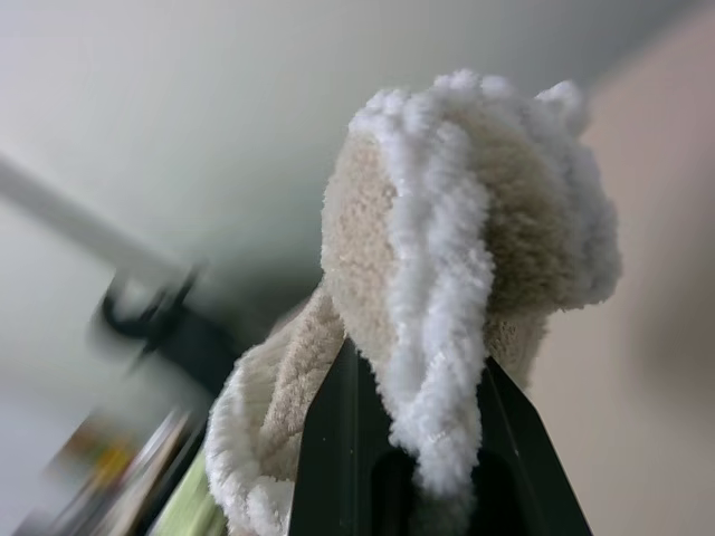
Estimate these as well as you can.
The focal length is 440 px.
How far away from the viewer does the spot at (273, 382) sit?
108 millimeters.
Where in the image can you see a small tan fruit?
Not found.
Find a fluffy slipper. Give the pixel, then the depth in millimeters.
(441, 290), 59 millimeters
